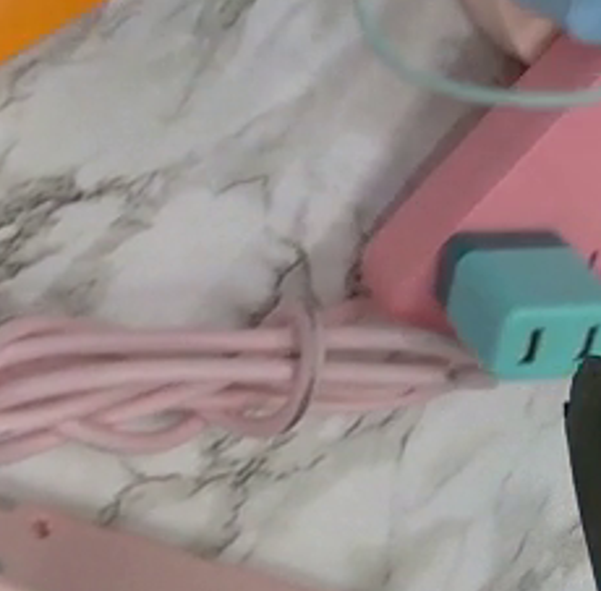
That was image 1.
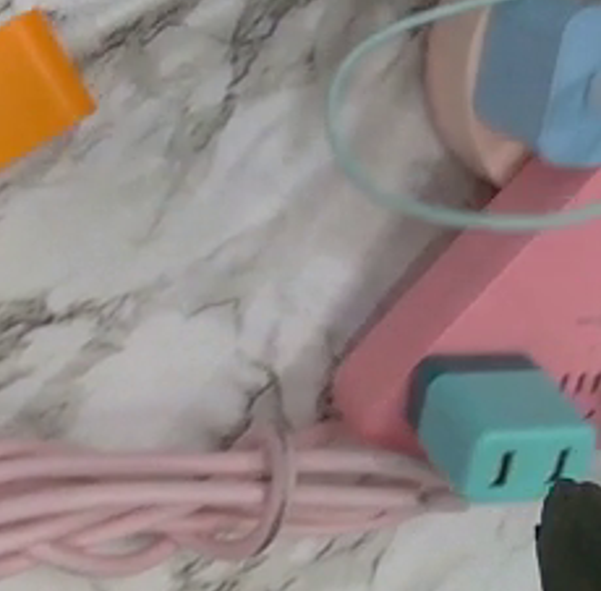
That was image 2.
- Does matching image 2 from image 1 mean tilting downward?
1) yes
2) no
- 2)
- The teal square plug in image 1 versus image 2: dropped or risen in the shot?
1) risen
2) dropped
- 1)
